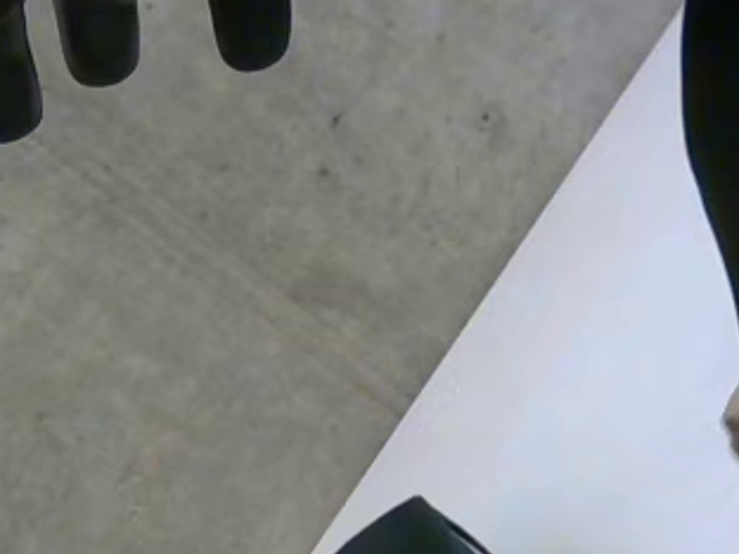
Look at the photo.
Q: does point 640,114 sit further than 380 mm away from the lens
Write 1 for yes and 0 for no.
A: 1
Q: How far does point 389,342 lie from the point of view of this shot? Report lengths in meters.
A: 0.692 m
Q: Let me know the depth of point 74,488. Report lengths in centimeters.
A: 60.8 cm
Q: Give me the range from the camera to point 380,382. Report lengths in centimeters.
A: 68.7 cm
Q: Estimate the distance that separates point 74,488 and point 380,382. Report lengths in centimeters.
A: 23.2 cm
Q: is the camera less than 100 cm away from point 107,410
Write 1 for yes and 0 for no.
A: 1
